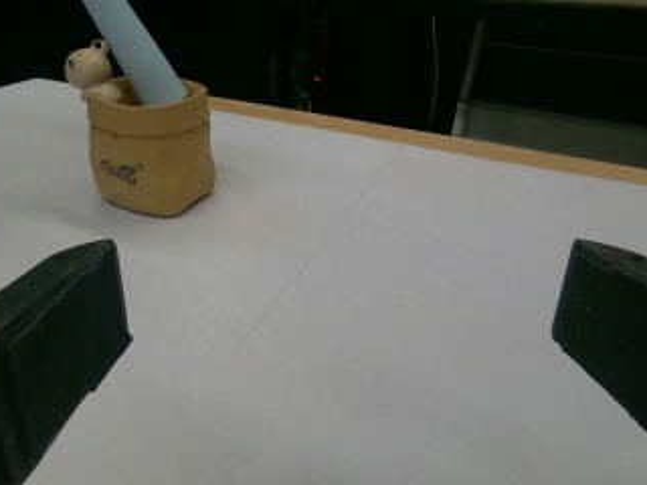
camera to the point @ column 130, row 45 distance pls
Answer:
10.3 in
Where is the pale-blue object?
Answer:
In the tan pot
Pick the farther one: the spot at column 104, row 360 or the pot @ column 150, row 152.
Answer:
The pot @ column 150, row 152
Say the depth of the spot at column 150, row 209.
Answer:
11.3 in
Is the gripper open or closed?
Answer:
The gripper is open.
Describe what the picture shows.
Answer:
Two dark gripper fingers reach over a white tabletop where a tan pot with a small bear figure on its rim holds a long pale-blue object.
